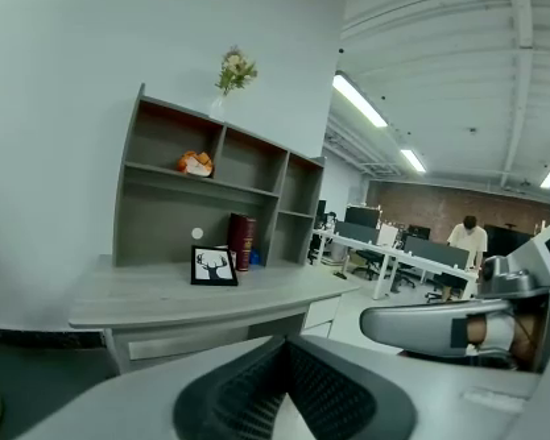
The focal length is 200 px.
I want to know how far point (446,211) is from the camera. Measured from the camera, point (446,211) is 4016 mm away.
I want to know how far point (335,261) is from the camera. Measured from the camera, point (335,261) is 3937 mm away.
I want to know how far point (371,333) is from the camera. Measured from the camera, point (371,333) is 119 mm away.
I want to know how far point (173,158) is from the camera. Measured from the camera, point (173,158) is 721 mm away.
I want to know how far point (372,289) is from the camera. Measured from the camera, point (372,289) is 3017 mm away.
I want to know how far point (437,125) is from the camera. Measured from the camera, point (437,125) is 2501 mm away.
